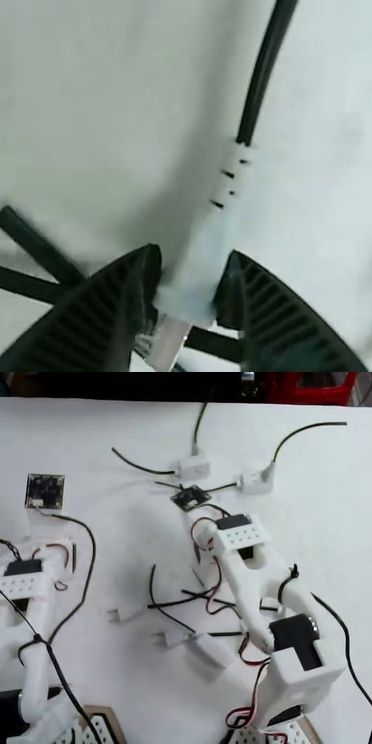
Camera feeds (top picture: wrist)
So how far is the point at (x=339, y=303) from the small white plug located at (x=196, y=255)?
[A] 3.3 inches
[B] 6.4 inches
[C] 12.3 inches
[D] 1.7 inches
D

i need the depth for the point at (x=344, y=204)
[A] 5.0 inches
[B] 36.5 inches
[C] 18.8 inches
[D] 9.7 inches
A

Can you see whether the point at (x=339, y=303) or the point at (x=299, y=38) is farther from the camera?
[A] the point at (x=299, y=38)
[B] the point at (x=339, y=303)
B

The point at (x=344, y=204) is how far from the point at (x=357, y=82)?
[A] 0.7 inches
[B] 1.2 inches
B

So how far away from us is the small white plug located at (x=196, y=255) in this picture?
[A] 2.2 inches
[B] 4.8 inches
B

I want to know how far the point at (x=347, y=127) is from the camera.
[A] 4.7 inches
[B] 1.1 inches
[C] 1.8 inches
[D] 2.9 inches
A

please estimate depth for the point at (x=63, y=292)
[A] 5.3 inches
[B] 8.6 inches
A

